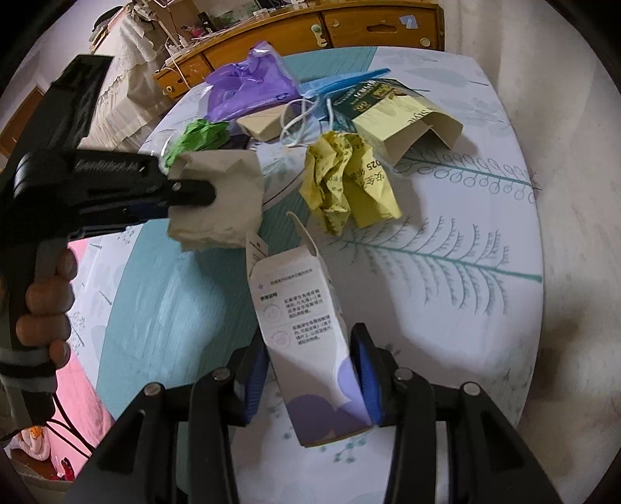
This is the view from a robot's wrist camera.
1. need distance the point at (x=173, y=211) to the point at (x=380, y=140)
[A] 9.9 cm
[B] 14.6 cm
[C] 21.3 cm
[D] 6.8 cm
B
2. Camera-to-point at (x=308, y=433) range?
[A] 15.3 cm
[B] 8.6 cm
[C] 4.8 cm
B
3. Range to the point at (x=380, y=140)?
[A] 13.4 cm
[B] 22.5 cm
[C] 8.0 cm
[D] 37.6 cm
A
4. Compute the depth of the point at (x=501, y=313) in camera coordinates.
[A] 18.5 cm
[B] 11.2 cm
B
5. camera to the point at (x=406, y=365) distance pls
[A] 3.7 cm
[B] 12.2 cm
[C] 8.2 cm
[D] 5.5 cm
B
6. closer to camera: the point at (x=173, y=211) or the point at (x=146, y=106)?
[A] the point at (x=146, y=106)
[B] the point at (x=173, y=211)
B
